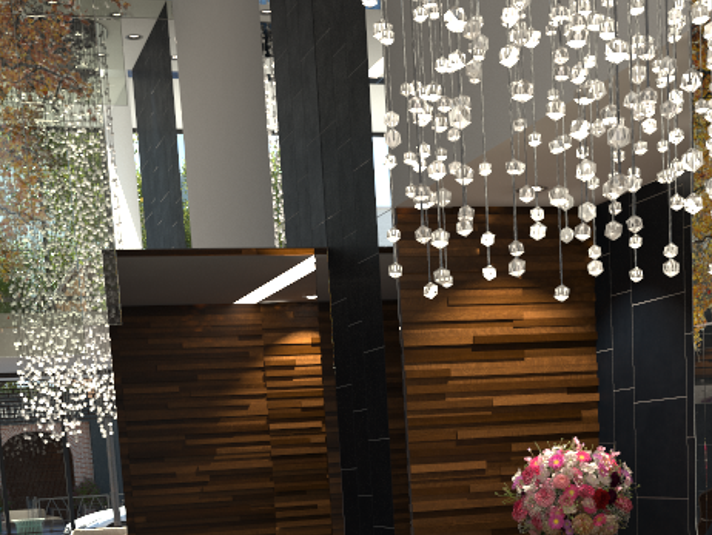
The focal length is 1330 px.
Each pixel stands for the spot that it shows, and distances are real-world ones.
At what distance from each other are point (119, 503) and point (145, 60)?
282cm

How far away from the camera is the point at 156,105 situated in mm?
9360

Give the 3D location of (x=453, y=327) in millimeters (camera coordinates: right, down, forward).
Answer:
(589, 352, 8300)

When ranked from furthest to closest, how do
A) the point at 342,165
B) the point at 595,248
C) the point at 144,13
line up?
1. the point at 342,165
2. the point at 144,13
3. the point at 595,248

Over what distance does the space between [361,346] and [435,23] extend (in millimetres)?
2133

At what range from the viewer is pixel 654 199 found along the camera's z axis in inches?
314

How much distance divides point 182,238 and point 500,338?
2299 mm

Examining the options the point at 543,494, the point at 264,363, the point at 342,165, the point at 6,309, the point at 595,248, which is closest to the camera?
the point at 595,248

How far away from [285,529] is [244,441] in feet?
2.89

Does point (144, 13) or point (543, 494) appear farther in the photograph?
point (144, 13)

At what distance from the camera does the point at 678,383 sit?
763cm

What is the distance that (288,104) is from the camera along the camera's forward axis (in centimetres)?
965

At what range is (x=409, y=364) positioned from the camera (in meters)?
8.18

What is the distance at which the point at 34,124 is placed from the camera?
8.17 metres

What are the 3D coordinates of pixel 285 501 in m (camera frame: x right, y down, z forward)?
(-0.65, 2.07, 12.19)

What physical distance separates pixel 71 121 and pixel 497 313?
2701mm

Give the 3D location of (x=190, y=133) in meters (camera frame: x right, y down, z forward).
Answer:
(-1.08, -0.82, 9.40)

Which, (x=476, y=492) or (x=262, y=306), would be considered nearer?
(x=476, y=492)

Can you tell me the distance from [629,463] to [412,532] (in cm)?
138

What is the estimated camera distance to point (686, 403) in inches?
297

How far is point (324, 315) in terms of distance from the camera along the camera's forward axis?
9.68 meters

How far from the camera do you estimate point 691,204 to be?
316cm

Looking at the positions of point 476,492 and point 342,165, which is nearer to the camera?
point 476,492
